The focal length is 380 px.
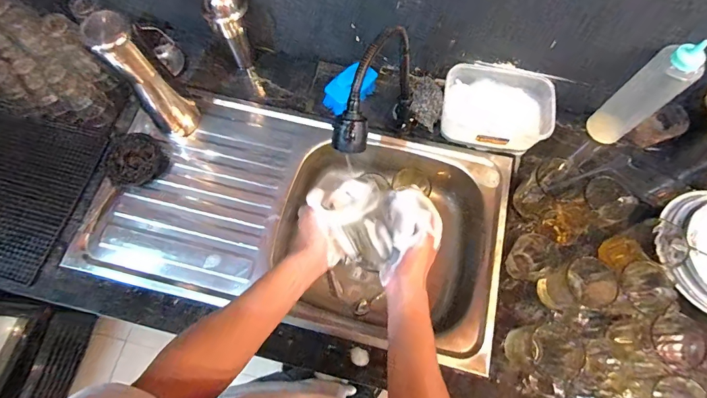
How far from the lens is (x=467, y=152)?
0.754 metres

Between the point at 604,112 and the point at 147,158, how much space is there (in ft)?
2.855

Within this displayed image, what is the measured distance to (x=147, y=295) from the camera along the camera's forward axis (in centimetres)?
65.4

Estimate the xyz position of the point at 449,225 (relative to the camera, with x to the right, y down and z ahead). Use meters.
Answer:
(0.198, 0.055, 0.790)

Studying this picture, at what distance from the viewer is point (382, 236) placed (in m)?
0.526

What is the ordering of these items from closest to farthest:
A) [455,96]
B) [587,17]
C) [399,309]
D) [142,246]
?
[399,309], [587,17], [142,246], [455,96]

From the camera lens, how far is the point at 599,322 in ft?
2.195

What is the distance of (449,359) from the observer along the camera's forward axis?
0.630 metres

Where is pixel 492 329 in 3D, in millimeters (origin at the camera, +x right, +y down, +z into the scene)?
(232, 218, 639)

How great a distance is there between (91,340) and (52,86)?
43.9cm

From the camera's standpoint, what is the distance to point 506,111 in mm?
761

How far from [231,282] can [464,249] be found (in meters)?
0.448

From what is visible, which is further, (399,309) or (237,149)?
(237,149)

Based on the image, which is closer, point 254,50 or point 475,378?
point 475,378

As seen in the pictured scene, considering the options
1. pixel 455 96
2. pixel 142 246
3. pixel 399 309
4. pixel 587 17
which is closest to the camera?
pixel 399 309

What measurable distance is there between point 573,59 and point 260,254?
0.655 m

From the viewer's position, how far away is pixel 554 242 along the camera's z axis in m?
0.669

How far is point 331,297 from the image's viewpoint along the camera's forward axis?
0.761 meters

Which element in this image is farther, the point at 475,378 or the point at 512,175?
the point at 512,175

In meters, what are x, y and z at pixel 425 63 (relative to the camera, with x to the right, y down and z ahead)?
(0.140, -0.266, 0.748)

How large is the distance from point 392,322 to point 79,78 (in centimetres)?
72.7

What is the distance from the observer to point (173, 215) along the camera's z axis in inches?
27.47

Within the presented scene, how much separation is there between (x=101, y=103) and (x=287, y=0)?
0.413 meters
